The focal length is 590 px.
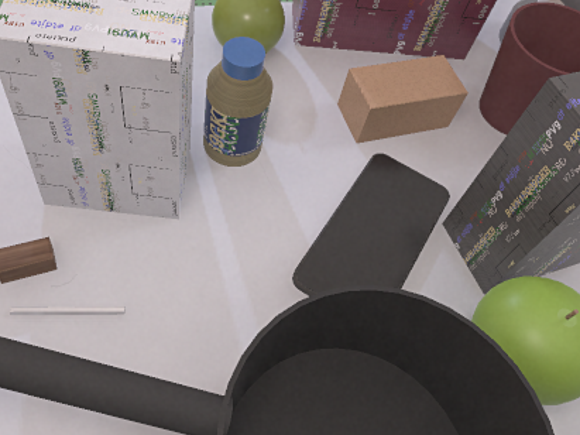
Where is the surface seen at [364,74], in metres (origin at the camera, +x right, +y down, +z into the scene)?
(0.063, -0.121, 0.490)

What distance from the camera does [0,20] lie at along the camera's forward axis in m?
0.298

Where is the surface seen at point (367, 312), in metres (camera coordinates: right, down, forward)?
(0.046, 0.057, 0.358)

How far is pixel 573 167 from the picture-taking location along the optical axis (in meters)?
0.341

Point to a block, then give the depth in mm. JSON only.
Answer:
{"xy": [24, 260], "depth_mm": 386}

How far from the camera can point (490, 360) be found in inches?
13.21

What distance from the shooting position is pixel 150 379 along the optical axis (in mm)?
285

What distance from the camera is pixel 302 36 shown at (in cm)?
55.2

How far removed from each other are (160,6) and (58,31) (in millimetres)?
58

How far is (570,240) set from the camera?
409 millimetres

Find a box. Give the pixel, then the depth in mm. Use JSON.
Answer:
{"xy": [99, 85], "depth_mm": 321}

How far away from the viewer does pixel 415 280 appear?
17.73 inches

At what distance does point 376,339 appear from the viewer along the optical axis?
38.9cm

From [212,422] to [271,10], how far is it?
0.354 meters
